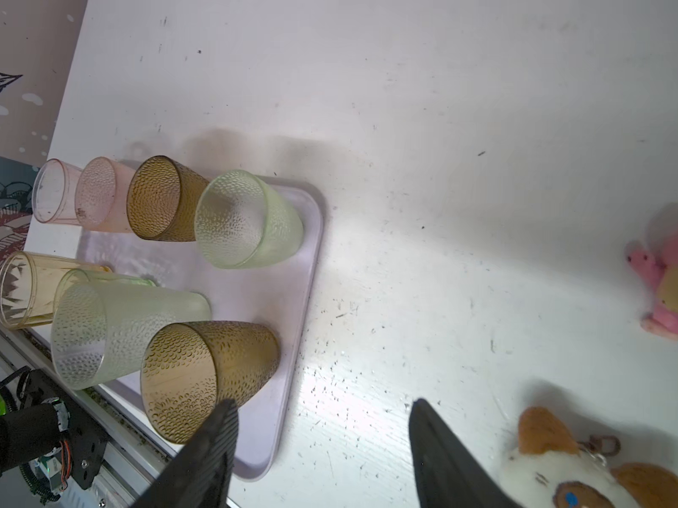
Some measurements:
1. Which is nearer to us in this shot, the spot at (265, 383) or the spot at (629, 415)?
The spot at (629, 415) is closer to the camera.
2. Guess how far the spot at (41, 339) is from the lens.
The spot at (41, 339) sits about 18 in away.
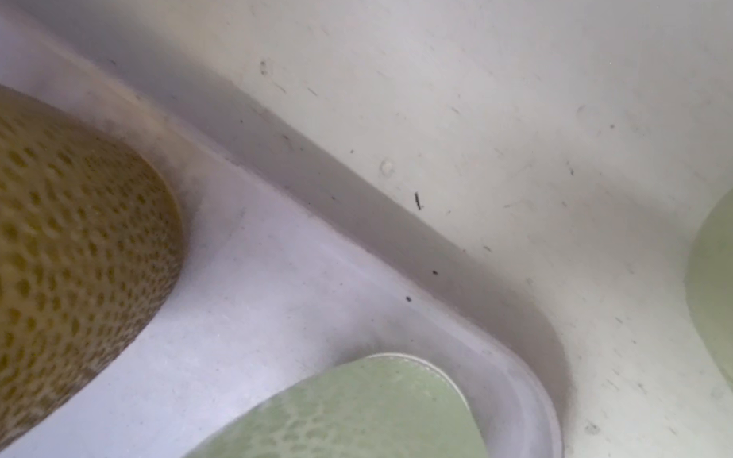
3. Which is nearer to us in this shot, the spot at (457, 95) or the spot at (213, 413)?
The spot at (457, 95) is closer to the camera.
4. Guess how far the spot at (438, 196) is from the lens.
The spot at (438, 196) sits about 6 in away.
